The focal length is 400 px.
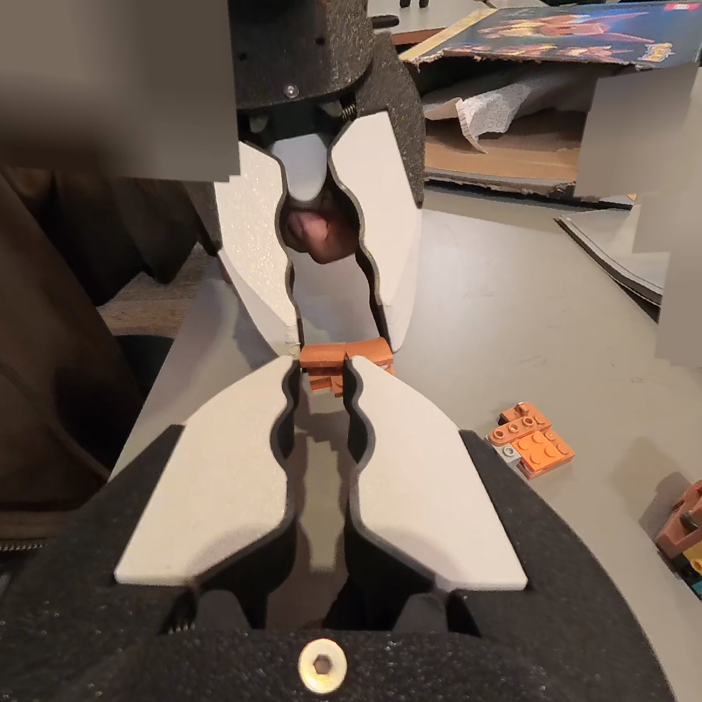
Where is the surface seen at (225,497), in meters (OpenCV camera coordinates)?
(-0.024, 0.029, 0.073)

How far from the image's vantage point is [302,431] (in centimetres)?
21.0

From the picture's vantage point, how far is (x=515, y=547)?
0.07m

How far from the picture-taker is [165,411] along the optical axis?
224 millimetres

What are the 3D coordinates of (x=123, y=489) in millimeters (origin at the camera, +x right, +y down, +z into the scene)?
(-45, 28, 73)

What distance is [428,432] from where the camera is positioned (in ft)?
0.31

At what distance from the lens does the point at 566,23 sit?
0.49 metres

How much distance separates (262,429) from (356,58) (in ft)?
0.49

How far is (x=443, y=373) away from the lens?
235 mm

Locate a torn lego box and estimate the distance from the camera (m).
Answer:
[558,85], 0.456 m

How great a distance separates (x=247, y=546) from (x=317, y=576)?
0.367ft

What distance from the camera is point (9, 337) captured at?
7.21 inches

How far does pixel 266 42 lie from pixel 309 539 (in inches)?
7.92

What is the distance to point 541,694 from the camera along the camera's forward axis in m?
0.05

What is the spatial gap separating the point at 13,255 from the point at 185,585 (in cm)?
22.3

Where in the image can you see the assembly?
[367, 352]
